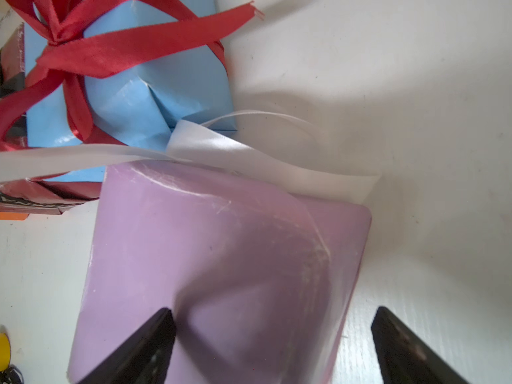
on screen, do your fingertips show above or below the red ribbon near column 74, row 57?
below
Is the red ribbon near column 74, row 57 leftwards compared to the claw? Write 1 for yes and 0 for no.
1
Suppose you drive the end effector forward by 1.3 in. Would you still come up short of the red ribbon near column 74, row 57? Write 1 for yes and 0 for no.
1
